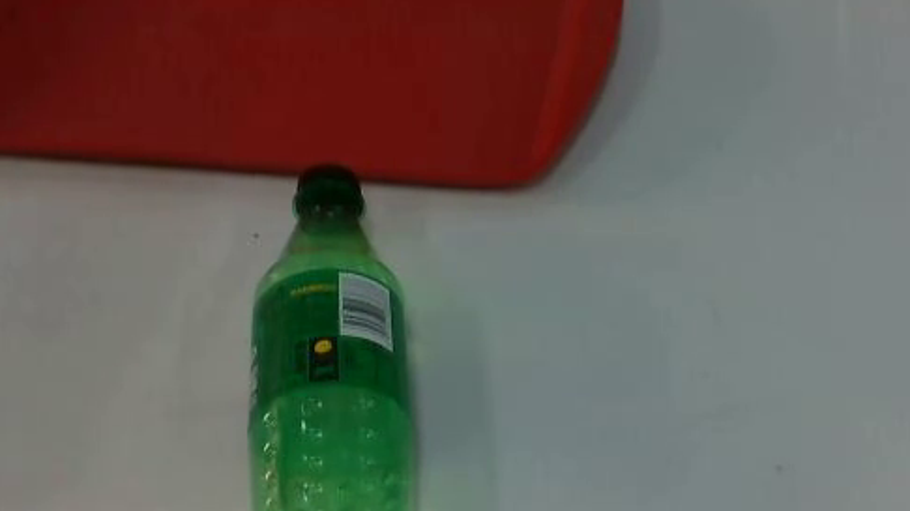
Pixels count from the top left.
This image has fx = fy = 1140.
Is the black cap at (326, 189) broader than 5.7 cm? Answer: No
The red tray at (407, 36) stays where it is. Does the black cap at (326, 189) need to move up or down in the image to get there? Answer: Up
